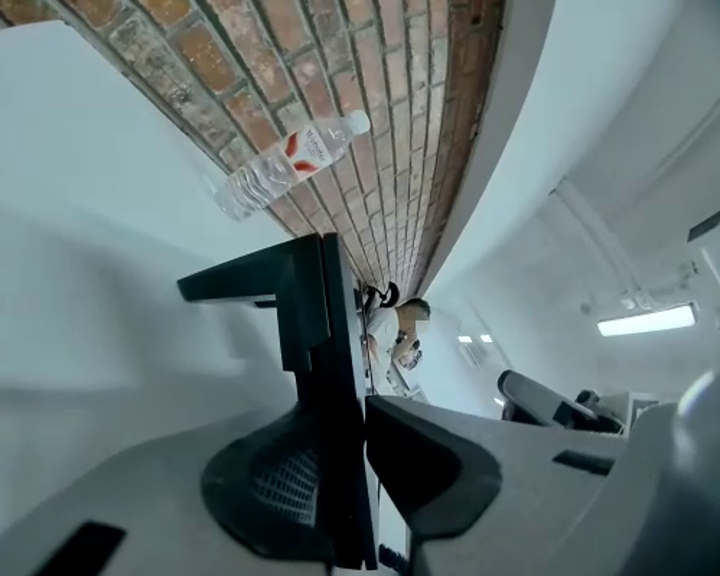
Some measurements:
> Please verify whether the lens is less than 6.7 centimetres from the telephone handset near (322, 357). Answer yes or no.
no
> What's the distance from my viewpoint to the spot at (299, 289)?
around 11 centimetres
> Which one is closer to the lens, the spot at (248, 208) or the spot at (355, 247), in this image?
the spot at (248, 208)
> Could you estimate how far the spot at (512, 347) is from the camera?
around 287 centimetres
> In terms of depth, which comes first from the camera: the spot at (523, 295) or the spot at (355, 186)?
the spot at (355, 186)
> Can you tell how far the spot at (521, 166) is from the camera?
around 72 centimetres
